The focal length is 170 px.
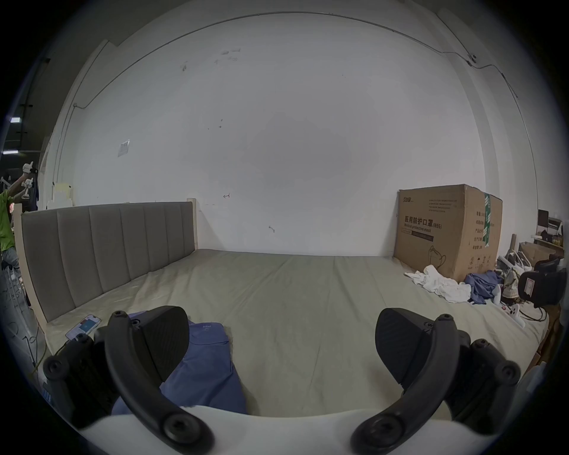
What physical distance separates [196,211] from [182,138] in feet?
2.135

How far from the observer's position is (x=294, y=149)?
3.516 ft

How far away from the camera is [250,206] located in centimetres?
114.8

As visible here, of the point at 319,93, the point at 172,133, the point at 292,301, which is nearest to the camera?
the point at 292,301

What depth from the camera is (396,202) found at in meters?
1.068

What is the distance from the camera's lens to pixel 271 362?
0.952ft

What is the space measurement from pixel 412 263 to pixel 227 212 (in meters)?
1.307

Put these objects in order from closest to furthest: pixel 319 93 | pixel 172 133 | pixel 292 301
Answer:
pixel 292 301, pixel 319 93, pixel 172 133

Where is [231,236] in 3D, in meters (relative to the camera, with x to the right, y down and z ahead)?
(-0.388, 0.058, 1.186)

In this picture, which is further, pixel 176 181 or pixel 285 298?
pixel 176 181

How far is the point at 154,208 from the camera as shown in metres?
0.729

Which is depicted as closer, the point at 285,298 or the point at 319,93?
the point at 285,298

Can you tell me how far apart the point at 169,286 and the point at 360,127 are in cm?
149.1

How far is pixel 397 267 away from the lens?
0.857m

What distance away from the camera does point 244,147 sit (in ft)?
3.582

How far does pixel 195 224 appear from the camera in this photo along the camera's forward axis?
117.8cm

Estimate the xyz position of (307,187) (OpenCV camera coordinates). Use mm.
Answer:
(154, -273, 1103)

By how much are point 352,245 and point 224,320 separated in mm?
983

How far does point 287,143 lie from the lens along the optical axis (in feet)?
3.505

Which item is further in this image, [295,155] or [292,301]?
[295,155]

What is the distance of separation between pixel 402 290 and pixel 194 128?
1.722 meters

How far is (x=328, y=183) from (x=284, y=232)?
1.470 ft

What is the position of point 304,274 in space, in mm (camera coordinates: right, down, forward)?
(98, 226, 805)
